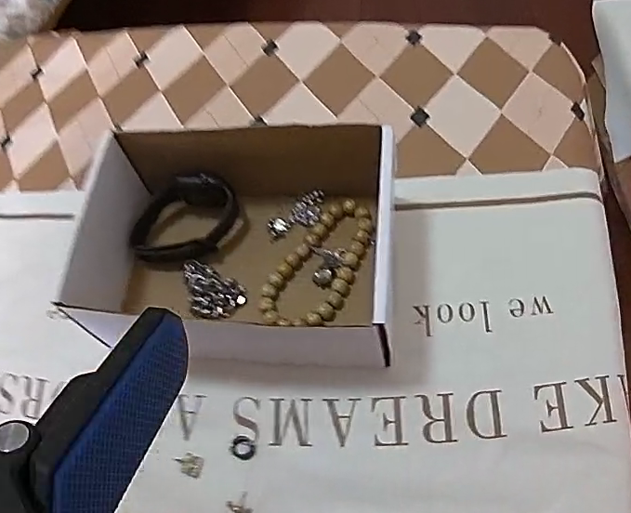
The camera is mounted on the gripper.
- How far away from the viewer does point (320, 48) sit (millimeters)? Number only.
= 448
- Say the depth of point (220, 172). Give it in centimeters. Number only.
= 36.6
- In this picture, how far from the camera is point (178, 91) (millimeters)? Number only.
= 451
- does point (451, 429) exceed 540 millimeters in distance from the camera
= No.
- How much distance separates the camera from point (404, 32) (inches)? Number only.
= 17.4
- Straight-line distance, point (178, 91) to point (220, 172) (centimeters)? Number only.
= 12.8
